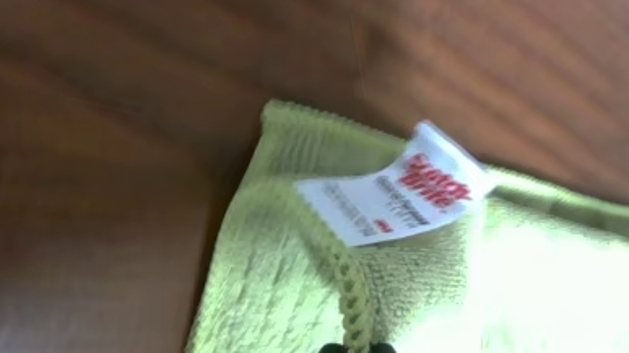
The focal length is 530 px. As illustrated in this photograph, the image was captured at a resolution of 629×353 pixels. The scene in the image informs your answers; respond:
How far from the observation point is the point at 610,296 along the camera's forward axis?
21.6 centimetres

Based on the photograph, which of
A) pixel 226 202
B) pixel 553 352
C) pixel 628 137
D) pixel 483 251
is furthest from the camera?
pixel 628 137

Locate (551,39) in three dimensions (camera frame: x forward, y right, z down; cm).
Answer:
(18.8, 8.7, -5.0)

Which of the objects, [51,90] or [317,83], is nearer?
[51,90]

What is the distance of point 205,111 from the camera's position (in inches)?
4.80

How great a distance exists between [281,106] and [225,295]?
0.047 meters

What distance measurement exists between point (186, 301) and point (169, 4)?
67 millimetres

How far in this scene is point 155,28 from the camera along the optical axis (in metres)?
0.113

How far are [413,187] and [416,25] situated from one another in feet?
0.156

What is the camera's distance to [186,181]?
0.401 ft

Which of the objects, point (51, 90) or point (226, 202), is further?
point (226, 202)

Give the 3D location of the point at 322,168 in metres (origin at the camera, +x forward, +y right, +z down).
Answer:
(0.141, 0.002, -0.002)

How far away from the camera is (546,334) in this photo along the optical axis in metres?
0.201

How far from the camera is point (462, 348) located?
16.9 centimetres

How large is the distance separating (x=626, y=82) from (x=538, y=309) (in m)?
0.110

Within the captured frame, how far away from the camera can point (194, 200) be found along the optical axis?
0.407ft

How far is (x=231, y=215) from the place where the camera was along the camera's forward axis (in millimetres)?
126

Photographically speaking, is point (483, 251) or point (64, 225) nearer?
point (64, 225)

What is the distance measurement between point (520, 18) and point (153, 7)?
4.87 inches

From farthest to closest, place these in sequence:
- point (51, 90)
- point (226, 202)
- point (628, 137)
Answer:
1. point (628, 137)
2. point (226, 202)
3. point (51, 90)

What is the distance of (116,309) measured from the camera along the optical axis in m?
0.119

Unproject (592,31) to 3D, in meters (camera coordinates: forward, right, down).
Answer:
(0.201, 0.110, -0.057)

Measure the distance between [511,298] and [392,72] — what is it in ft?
0.311
